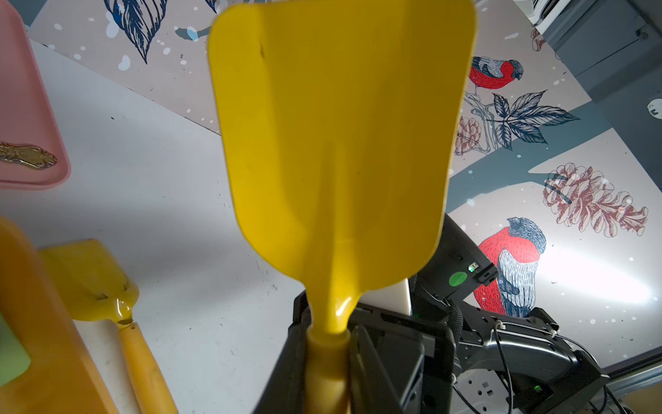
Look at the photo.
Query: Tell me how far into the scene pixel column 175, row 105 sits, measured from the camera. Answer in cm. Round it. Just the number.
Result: 55
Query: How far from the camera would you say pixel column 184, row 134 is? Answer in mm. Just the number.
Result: 520
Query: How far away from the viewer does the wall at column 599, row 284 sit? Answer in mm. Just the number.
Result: 639
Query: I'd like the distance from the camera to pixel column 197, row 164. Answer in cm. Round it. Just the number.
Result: 51
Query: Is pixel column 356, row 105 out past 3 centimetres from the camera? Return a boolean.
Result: true
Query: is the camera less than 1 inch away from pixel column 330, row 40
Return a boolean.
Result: false
